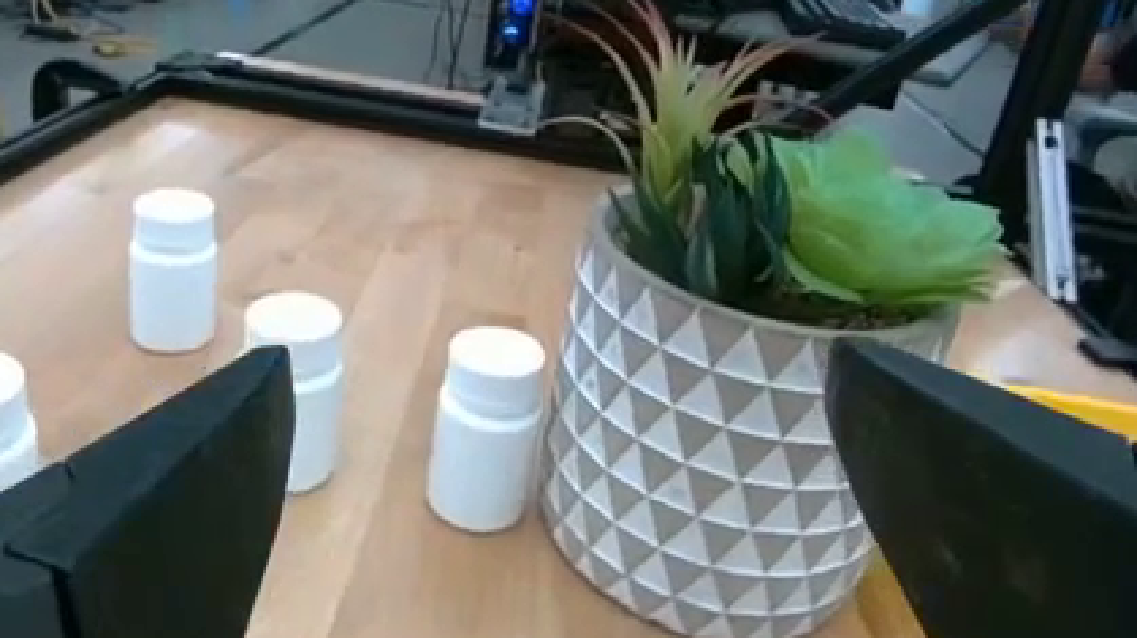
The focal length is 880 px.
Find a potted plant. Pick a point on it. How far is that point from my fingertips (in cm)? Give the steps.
Where the fingertips would meet: pixel (555, 369), depth ≈ 11.0 cm
Potted plant: pixel (772, 248), depth ≈ 26.2 cm
Ahead = object depth - fingertip depth = 26.2 - 11.0 = 15.2 cm
Right of the fingertips ≈ 7.9 cm
Down from the fingertips ≈ -0.9 cm
Distance = sqrt(ahead^2 + right^2 + down^2) = sqrt(15.2^2 + 7.9^2 + (-0.9)^2) = 17.2 cm
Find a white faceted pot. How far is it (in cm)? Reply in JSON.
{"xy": [704, 519], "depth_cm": 28.3}
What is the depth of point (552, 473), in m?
0.33
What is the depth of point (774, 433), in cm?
26.6
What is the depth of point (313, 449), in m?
0.34
